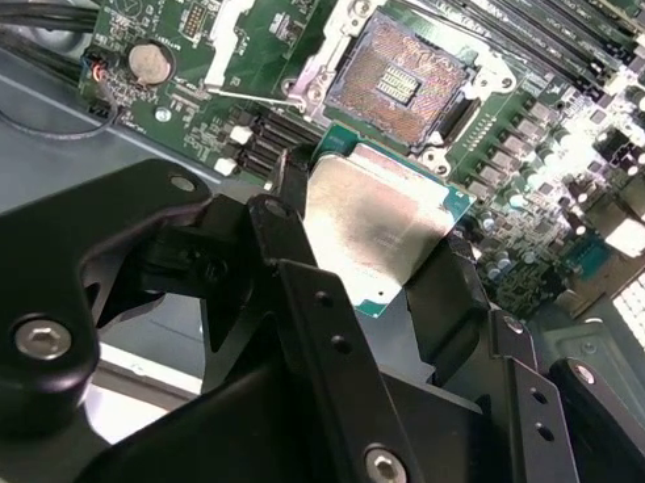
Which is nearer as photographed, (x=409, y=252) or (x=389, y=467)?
(x=389, y=467)

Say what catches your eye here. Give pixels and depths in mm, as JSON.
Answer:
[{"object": "cover", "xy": [230, 30], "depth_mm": 203}]

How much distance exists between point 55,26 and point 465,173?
226 mm

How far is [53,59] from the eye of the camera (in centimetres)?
27.6

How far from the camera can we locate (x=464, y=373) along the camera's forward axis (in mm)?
116

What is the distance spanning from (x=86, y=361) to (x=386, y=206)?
9.9cm

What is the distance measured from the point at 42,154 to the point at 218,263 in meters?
0.17

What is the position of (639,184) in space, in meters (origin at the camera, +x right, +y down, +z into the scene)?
(0.174, -0.031, 0.281)

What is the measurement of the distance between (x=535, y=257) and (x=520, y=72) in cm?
11.7

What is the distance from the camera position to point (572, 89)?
0.857 feet

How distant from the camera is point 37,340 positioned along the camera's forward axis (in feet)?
0.21

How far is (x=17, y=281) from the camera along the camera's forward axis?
6.9 centimetres

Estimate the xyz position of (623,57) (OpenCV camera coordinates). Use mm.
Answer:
(140, -86, 238)

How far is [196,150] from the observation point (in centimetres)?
28.7

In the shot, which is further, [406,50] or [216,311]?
[406,50]

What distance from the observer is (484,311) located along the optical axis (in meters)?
0.13

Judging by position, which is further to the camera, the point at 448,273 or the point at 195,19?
the point at 195,19

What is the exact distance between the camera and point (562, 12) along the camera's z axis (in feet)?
0.78
